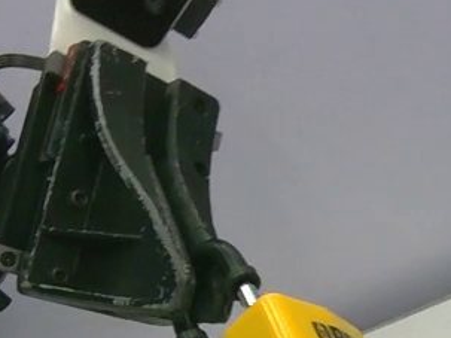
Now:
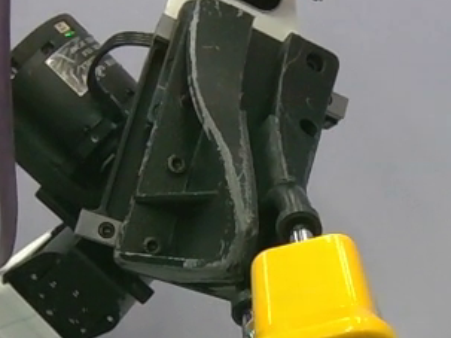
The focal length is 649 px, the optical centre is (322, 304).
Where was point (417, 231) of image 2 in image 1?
[244, 210]
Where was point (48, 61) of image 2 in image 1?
moved
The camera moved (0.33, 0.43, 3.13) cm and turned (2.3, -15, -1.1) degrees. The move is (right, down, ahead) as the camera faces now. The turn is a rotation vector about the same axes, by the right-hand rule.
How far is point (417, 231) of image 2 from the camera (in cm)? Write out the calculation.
Match in image 1: (244, 210)
Lens distortion: small
Without the rotation = (244, 210) rotated by (-2.3, 15, 1.1) degrees = (416, 237)
Shift in y = 237 - 231 = 6 px, too small to triangulate
Estimated depth ~ 77.0 cm
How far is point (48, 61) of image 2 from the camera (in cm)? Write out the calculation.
Match in image 1: it moved, so can't triangulate
Estimated depth ~ 28.2 cm
